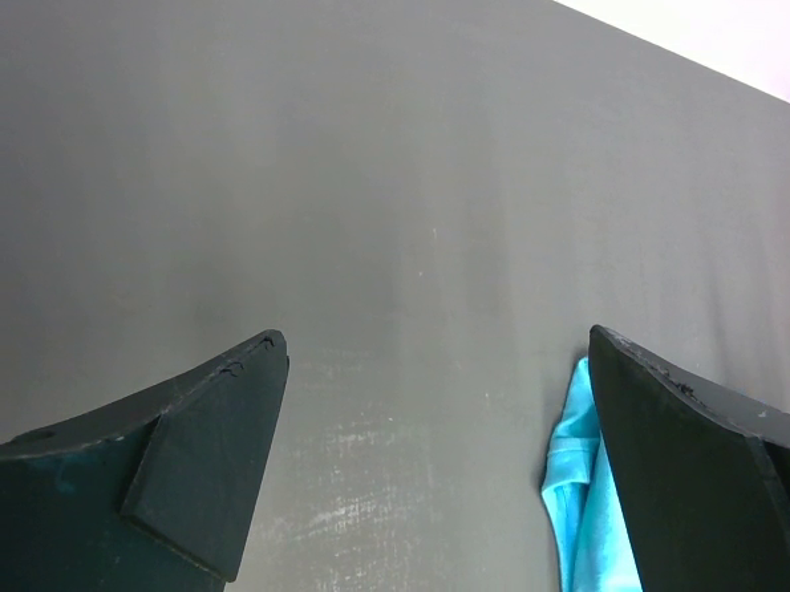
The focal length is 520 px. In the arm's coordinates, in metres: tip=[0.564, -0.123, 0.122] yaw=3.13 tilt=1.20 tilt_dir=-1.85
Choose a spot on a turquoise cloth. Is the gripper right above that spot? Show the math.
Turquoise cloth: pixel (579, 491)
Going straight down, the gripper lands at: (317, 363)
Offset right in the image ≈ 0.156 m
Offset up in the image ≈ -0.065 m
Image right, in the arm's axes = (cos(yaw), sin(yaw)) = (cos(3.13), sin(3.13)) = (-1.000, 0.012)
Image up, in the arm's axes = (-sin(yaw), cos(yaw)) = (-0.012, -1.000)
Move = offset right · image right + offset up · image up = 0.156 · (-1.000, 0.012) + (-0.065) · (-0.012, -1.000) = (-0.155, 0.067) m
New position = tip + move = (0.564, -0.123) + (-0.155, 0.067) = (0.409, -0.056) m
Distance to move = √((-0.155)² + 0.067²) = 0.169 m
Lined up (within 0.02 m)? 0.169 ≥ 0.02, so no
